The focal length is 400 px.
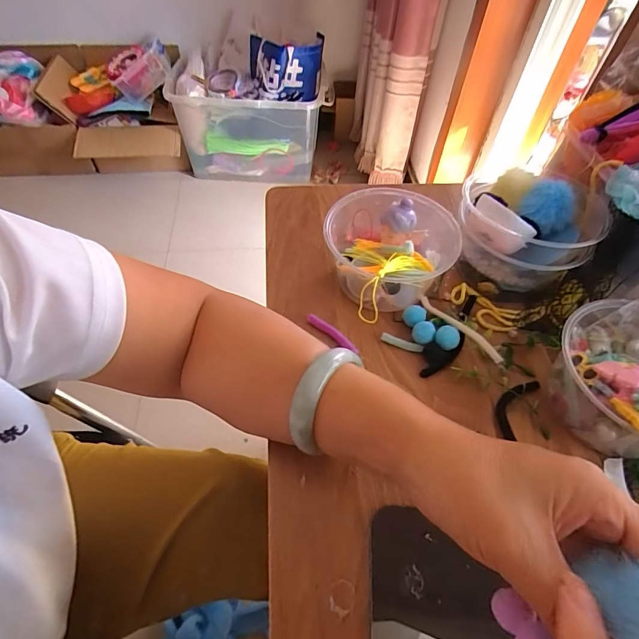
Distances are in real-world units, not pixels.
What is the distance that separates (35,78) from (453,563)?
178.7cm

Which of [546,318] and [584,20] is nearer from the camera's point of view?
[546,318]

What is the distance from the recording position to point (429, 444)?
20.0cm

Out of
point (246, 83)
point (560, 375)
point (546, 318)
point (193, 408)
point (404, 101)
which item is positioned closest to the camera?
point (560, 375)

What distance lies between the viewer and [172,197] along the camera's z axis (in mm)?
1662

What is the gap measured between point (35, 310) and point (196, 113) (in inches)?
53.59

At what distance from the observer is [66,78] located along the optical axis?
4.562ft

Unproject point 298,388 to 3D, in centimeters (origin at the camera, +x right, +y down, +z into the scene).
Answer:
(-1.2, 4.2, 24.0)

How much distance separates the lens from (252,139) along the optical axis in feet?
4.650

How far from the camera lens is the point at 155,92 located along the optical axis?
4.530 feet

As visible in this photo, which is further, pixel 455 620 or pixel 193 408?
pixel 193 408

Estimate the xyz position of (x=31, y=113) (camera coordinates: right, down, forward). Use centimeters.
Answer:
(-96.9, -69.2, 134.8)

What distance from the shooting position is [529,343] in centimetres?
33.5

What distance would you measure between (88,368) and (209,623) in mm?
741

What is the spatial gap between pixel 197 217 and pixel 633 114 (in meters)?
1.588

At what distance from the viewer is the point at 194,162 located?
1.518 meters

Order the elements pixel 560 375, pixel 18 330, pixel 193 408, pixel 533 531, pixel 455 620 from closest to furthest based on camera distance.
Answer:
1. pixel 533 531
2. pixel 18 330
3. pixel 455 620
4. pixel 560 375
5. pixel 193 408

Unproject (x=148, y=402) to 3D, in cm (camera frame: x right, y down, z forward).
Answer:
(-37.5, 18.0, 87.5)

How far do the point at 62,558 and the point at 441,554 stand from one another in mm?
265

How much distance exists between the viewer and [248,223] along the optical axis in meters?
1.678

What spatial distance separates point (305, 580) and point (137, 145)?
1.545 metres

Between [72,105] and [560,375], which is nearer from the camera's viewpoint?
[560,375]

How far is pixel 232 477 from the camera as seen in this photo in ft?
1.274
